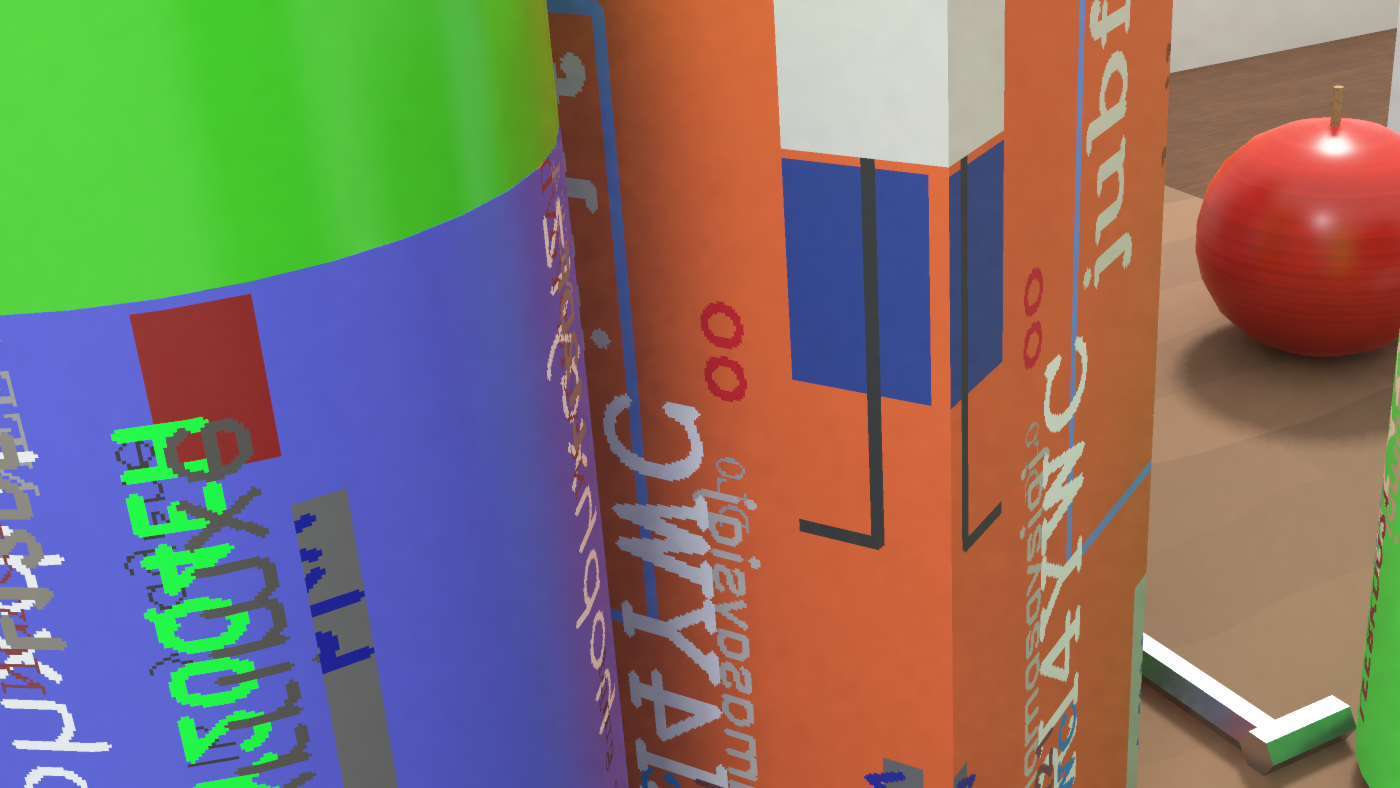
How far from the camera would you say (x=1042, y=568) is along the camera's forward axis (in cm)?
21.6

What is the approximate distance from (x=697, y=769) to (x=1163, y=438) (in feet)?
0.772

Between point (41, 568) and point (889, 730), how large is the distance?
0.103 m

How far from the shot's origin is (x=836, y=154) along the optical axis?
17.7 cm

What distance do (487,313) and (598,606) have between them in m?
0.042

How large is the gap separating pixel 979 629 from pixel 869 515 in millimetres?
21

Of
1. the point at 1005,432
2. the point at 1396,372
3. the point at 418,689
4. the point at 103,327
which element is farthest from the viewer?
the point at 1396,372

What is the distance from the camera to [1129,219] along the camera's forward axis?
0.221 m

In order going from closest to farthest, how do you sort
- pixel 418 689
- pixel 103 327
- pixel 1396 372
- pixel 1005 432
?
pixel 103 327 < pixel 418 689 < pixel 1005 432 < pixel 1396 372

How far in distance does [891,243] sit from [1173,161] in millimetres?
2969

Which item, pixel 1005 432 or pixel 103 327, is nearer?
pixel 103 327

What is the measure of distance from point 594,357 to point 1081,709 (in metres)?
0.089

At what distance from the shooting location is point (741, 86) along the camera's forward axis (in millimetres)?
180

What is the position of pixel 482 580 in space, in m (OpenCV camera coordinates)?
(-0.019, 0.017, 0.154)

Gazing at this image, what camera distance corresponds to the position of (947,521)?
187mm

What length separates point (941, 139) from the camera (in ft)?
0.557

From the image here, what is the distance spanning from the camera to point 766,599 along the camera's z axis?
8.12 inches

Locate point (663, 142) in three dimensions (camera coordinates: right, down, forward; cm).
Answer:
(-0.4, -2.7, 18.8)

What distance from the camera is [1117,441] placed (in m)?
0.233

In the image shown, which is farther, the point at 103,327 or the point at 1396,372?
the point at 1396,372

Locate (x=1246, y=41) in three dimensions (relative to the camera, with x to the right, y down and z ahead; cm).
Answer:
(113.8, -73.4, 359.2)

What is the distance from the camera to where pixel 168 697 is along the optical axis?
14.3 centimetres
